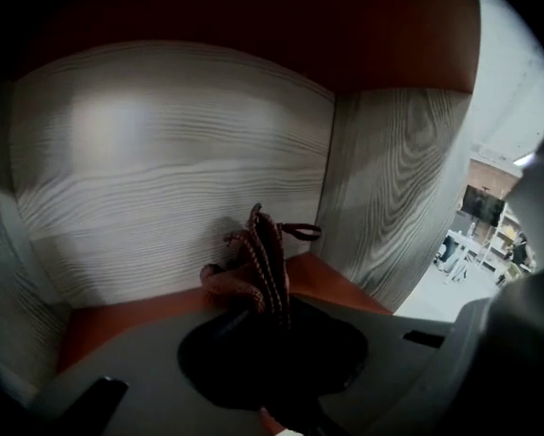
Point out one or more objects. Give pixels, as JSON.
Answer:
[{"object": "cloth", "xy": [250, 260]}]

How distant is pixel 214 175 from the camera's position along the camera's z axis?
103 mm

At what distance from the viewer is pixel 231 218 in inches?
4.80

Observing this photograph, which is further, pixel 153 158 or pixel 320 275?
pixel 320 275

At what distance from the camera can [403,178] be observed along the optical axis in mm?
94

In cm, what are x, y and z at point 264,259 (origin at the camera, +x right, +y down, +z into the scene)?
(-0.5, 2.6, 8.8)

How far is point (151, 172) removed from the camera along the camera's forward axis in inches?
3.09

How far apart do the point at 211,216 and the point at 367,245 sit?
0.496 feet

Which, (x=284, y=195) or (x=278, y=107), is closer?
(x=278, y=107)

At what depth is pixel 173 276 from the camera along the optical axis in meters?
0.110

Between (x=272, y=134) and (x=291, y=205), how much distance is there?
7.3 centimetres

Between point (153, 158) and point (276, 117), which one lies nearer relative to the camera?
point (153, 158)

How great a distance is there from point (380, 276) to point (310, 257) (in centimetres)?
9.1

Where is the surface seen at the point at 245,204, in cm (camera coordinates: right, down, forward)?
(-2.3, -1.2, 12.5)

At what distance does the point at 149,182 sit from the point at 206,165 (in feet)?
0.138

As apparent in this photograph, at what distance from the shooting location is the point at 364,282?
0.442 feet

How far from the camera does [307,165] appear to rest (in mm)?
145

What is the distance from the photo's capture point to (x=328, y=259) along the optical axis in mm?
176
